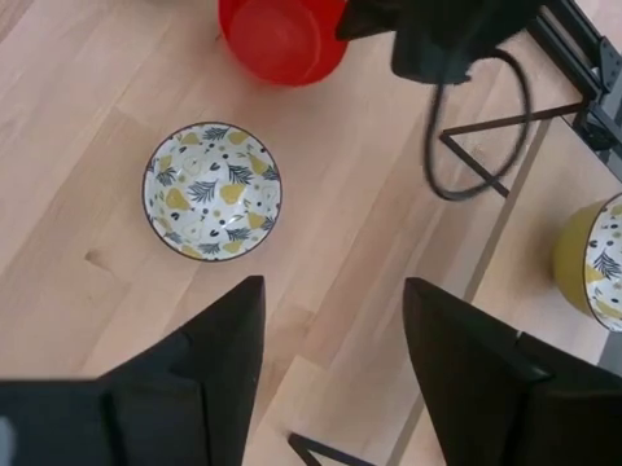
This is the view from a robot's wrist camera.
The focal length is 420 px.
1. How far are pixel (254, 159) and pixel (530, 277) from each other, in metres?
roughly 0.279 metres
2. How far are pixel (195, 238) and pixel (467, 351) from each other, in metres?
roughly 0.335 metres
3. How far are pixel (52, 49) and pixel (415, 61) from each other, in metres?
roughly 0.301 metres
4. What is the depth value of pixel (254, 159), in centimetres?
Approximately 38.9 centimetres.
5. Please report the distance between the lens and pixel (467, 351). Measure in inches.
Depth: 3.0 inches.
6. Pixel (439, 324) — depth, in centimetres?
Looks like 8.5 centimetres.
